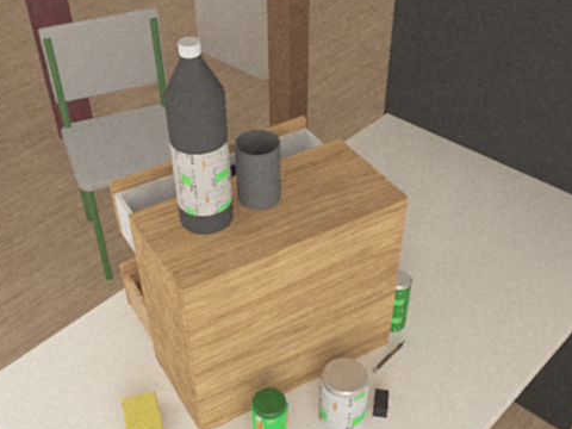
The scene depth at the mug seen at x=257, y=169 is 1.16 m.
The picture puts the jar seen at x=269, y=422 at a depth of 1.20 m.
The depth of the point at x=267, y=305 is 1.20 m.
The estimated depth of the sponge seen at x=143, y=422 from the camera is 1.29 m.
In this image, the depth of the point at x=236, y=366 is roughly 1.25 m.
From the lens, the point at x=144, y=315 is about 1.45 m away.
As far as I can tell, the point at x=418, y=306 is 1.55 m from the camera.
